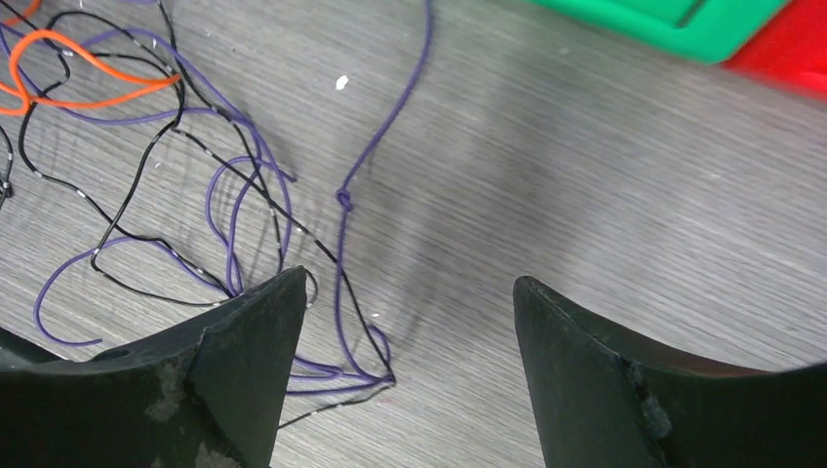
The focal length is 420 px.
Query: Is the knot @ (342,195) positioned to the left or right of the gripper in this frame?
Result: left
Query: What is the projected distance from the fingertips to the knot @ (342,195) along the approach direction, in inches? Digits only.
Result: 1.6
